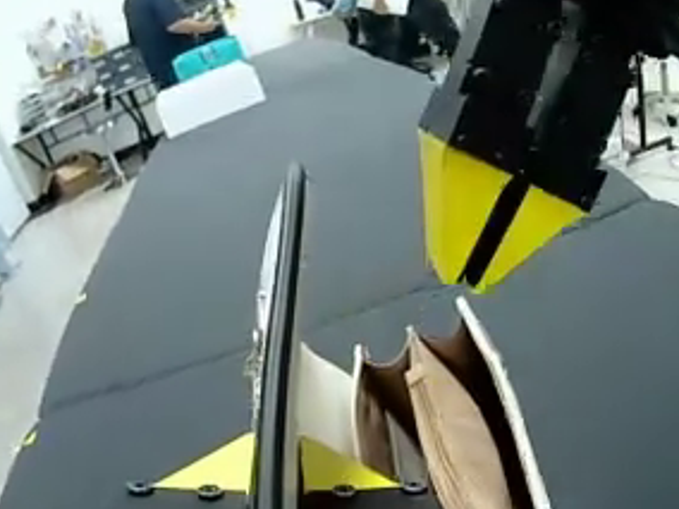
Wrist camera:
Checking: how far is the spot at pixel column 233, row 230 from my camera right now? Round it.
0.69 meters.
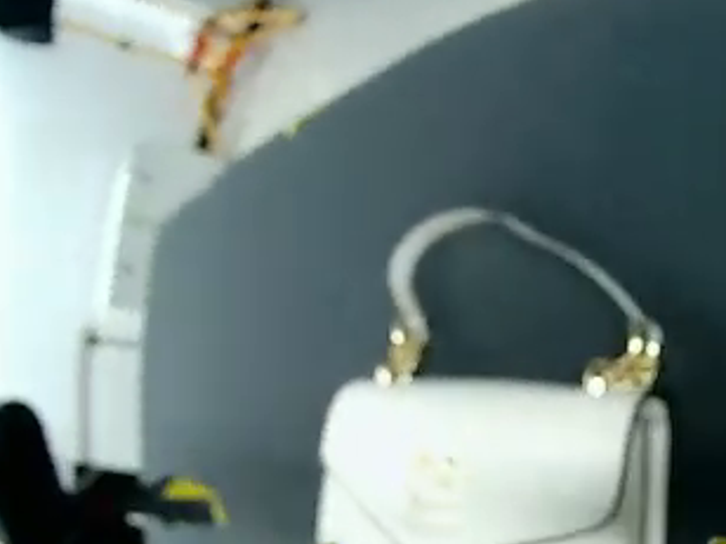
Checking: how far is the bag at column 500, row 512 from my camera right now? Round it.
0.19 meters.
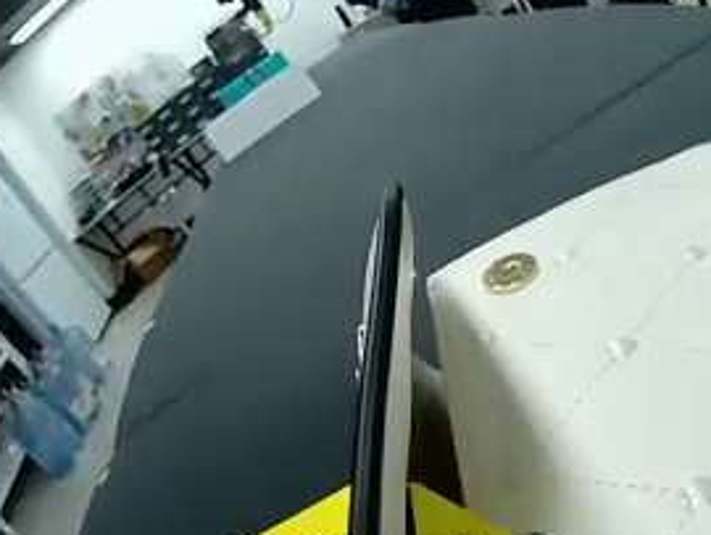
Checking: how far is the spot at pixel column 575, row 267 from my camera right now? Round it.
0.17 meters.
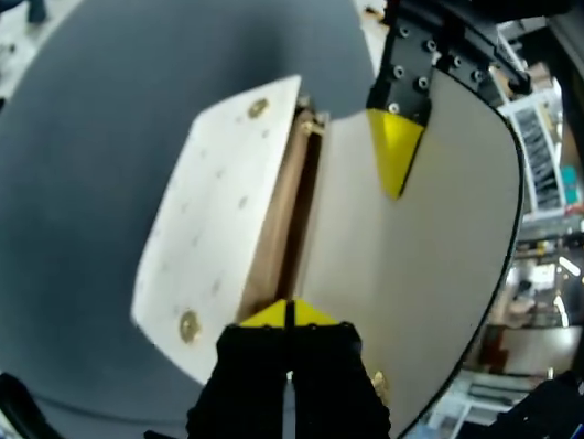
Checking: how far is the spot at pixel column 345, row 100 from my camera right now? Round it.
0.40 meters.
